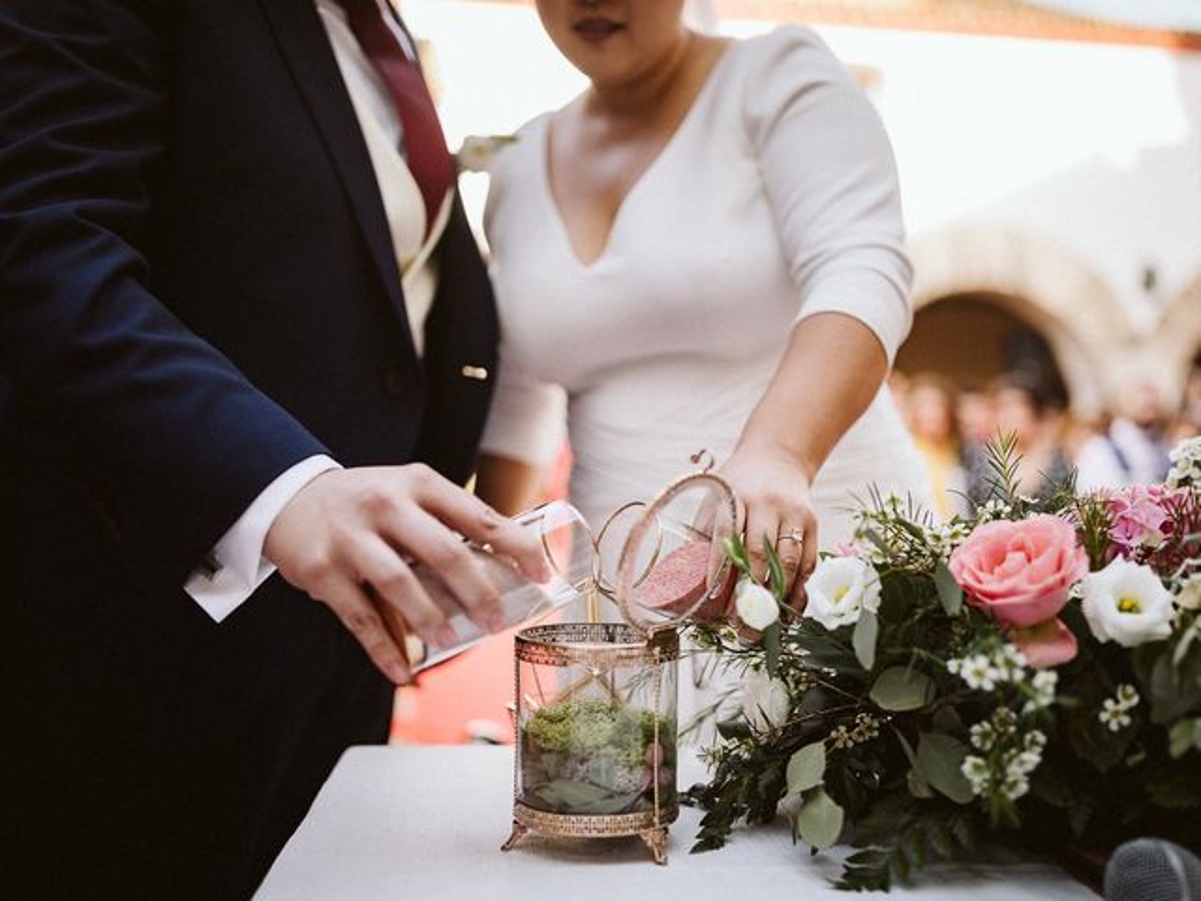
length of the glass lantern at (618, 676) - 0.21 meters.
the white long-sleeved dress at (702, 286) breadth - 0.44 meters.
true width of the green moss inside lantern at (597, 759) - 0.08 meters.
